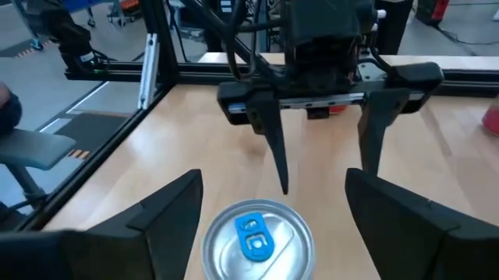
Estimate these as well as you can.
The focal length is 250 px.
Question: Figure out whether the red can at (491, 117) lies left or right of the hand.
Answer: For the red can at (491, 117), it's right.

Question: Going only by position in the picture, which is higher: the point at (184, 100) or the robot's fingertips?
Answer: In the picture, the point at (184, 100) appears higher than the robot's fingertips.

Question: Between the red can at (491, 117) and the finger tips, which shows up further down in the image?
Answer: The finger tips are further down in the image.

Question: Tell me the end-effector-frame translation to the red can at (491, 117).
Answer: Go 12.9 inches to the right, 1.5 inches down and 9.5 inches forward.

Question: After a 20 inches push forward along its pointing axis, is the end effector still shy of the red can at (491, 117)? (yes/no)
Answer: No

